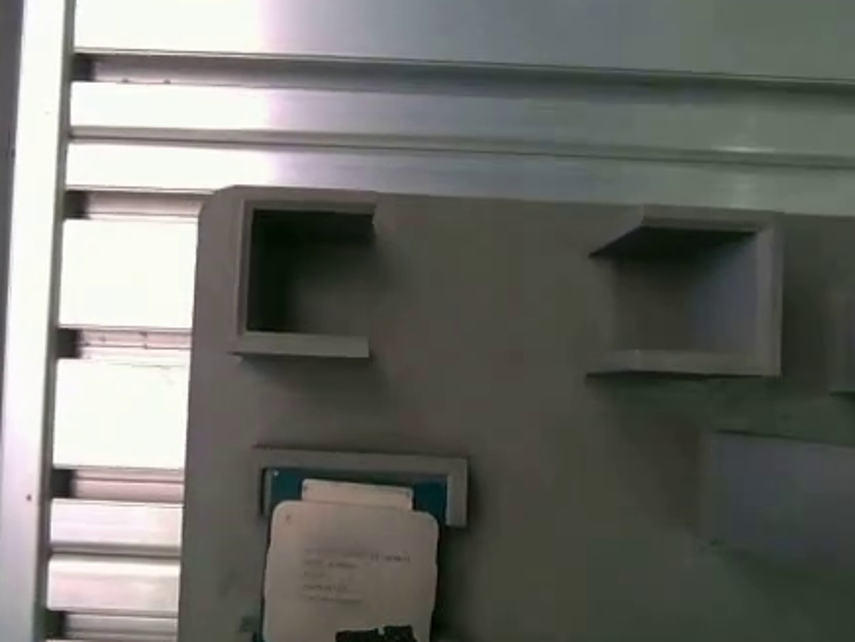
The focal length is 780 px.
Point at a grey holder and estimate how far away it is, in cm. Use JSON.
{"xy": [695, 271], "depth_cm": 20.7}
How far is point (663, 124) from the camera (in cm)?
22.4
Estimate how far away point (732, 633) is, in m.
0.21
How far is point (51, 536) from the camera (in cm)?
22.2
